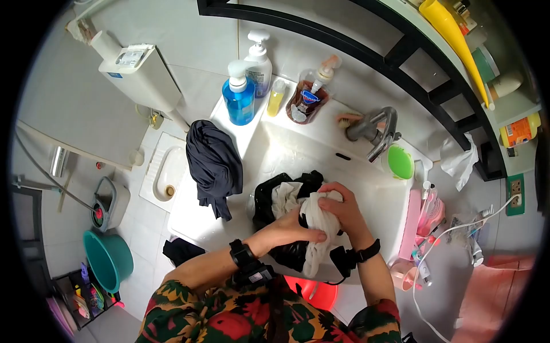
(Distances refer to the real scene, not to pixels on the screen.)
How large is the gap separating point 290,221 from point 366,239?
16.1 cm

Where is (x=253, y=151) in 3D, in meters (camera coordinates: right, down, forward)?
(-0.077, -0.053, 0.481)

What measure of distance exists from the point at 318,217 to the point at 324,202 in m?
0.030

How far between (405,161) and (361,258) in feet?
1.301

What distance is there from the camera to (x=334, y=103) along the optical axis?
45.8cm

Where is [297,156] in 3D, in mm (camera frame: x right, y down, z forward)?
(54, -46, 588)

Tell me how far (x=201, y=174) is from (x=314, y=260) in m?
0.282

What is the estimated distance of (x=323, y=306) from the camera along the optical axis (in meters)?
0.753

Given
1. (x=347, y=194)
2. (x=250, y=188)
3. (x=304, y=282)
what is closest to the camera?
(x=347, y=194)

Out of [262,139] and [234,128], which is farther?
[262,139]

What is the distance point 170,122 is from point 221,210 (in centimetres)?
127.4

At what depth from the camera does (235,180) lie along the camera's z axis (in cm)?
38.9

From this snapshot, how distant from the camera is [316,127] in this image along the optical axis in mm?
475

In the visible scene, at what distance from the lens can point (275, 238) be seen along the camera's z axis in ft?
0.946

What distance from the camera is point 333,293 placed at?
0.755m

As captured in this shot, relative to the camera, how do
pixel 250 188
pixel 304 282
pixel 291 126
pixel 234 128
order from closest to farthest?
pixel 234 128
pixel 291 126
pixel 250 188
pixel 304 282

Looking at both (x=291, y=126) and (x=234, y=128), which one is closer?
(x=234, y=128)

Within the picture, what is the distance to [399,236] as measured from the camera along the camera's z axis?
471mm

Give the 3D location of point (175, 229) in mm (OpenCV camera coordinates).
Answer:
(-262, 147, 362)

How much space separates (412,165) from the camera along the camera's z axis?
497 millimetres

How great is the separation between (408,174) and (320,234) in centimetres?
45.2

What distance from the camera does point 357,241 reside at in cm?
31.1

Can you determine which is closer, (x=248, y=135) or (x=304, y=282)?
(x=248, y=135)
